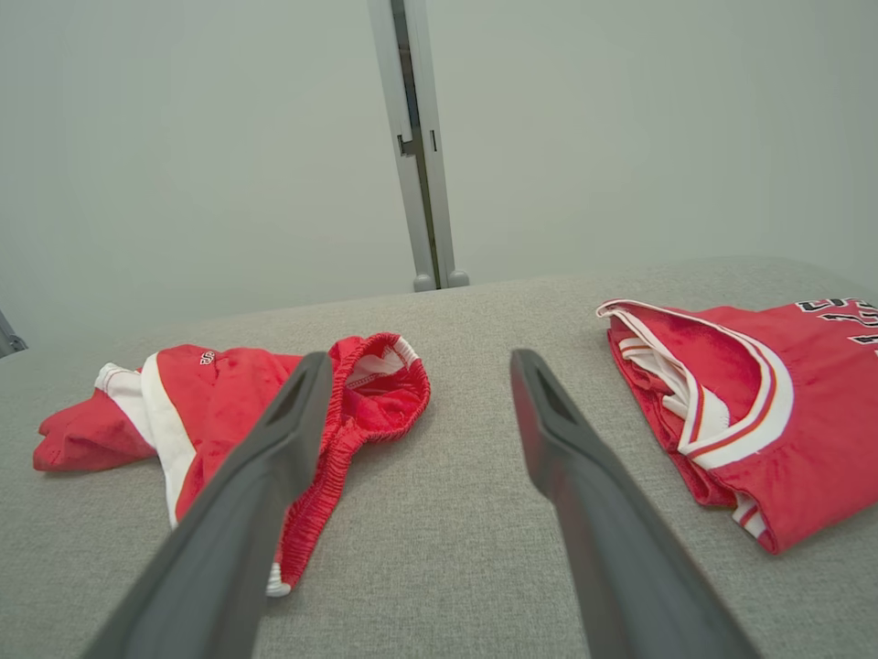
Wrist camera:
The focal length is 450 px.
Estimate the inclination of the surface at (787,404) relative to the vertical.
Roughly 78 degrees
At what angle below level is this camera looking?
Roughly 36 degrees
